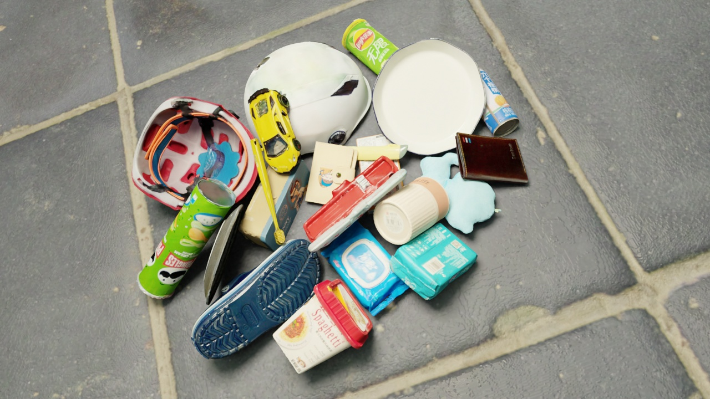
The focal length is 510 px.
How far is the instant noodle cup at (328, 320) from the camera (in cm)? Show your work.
Opposite edges: (282, 352), (358, 301)
Physical size ≈ 14.6 cm
Apparent size = √((358 - 282)² + (352 - 301)²) = 92 px
Depth = focal length × physical size / apparent size = 510 × 14.6 / 92 = 80.9 cm
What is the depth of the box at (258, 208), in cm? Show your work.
Opposite edges: (301, 161), (264, 247)
Physical size ≈ 17.2 cm
Apparent size = √((301 - 264)² + (247 - 161)²) = 94 px
Depth = focal length × physical size / apparent size = 510 × 17.2 / 94 = 93.3 cm
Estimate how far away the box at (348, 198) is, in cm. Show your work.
Opposite edges: (308, 249), (403, 169)
Physical size ≈ 21.0 cm
Apparent size = √((403 - 308)² + (249 - 169)²) = 124 px
Depth = focal length × physical size / apparent size = 510 × 21.0 / 124 = 86.4 cm
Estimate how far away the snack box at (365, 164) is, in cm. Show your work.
Opposite edges: (377, 134), (389, 194)
Physical size ≈ 11.5 cm
Apparent size = √((389 - 377)² + (194 - 134)²) = 61 px
Depth = focal length × physical size / apparent size = 510 × 11.5 / 61 = 96.1 cm
